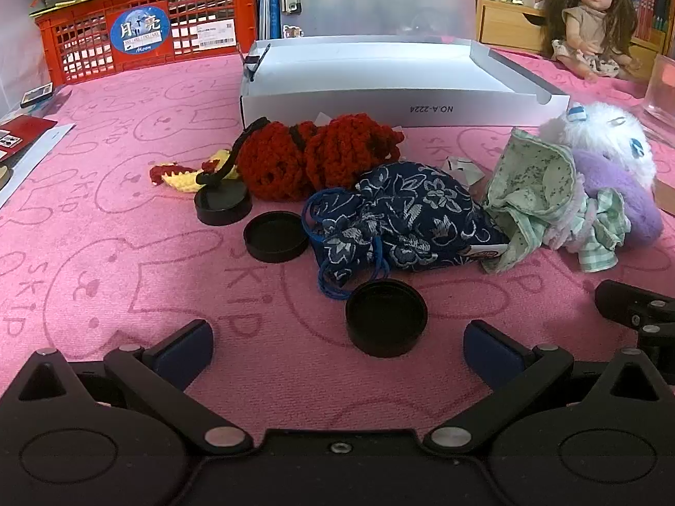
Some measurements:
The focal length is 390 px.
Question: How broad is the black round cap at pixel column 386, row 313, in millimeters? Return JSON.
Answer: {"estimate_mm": 33}

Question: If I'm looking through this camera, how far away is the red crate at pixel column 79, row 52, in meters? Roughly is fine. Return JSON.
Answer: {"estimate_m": 0.49}

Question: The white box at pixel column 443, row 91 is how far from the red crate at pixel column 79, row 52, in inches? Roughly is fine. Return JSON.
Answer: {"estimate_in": 23}

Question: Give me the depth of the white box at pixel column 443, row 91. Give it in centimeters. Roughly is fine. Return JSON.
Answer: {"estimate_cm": 29}

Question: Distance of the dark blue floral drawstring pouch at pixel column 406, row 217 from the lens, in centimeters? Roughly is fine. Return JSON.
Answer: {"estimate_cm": 17}

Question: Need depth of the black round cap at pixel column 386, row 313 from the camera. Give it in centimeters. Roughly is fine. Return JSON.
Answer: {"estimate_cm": 16}

